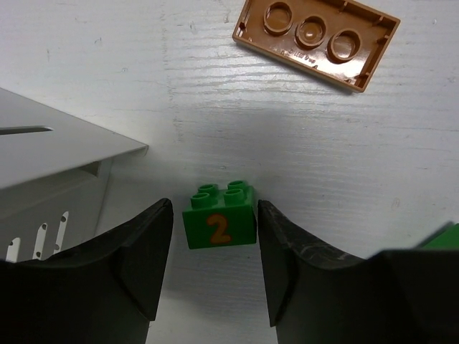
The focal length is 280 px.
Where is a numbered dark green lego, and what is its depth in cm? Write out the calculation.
Position in the image: (219, 218)
Endpoints: (183, 217), (253, 211)
Apparent size = √((253 - 183)² + (217 - 211)²) = 70 px
Actual size ≈ 3.2 cm
Distance = focal length · actual size / apparent size = 280 · 3.2 / 70 = 12.8 cm
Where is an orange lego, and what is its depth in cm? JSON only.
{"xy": [337, 39], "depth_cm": 12.6}
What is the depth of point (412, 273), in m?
0.032
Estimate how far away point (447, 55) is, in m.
0.127
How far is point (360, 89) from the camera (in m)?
0.124
